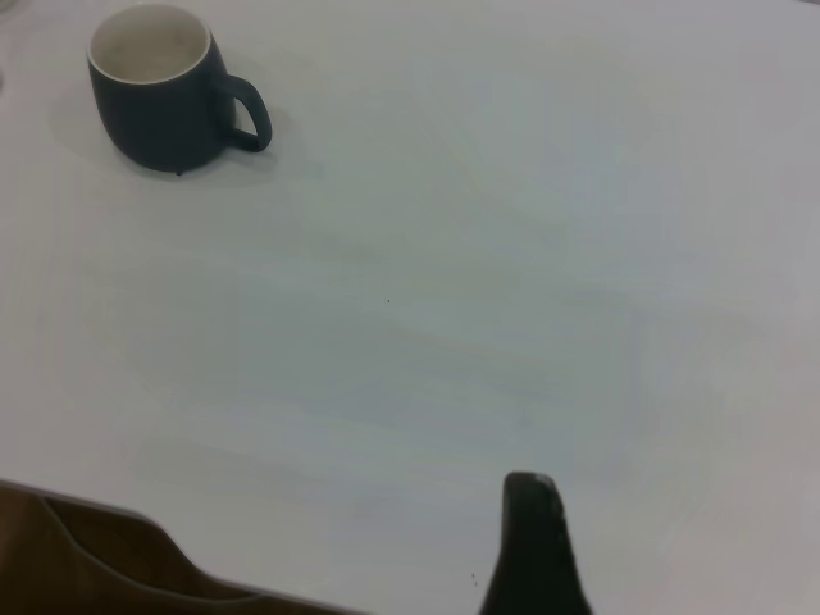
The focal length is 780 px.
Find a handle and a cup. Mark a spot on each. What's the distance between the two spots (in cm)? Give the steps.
Handle: pixel (237, 89), depth ~ 52.9 cm
Cup: pixel (163, 86), depth ~ 49.9 cm
Difference across the image ~ 4.1 cm
Depth difference = 52.9 - 49.9 = 3.0 cm
Total distance = sqrt(difference across the image**2 + depth difference**2) = sqrt(4.1**2 + 3.0**2) = 5.1 cm
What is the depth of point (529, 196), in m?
0.577
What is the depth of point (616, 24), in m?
0.670
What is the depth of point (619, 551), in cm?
45.2
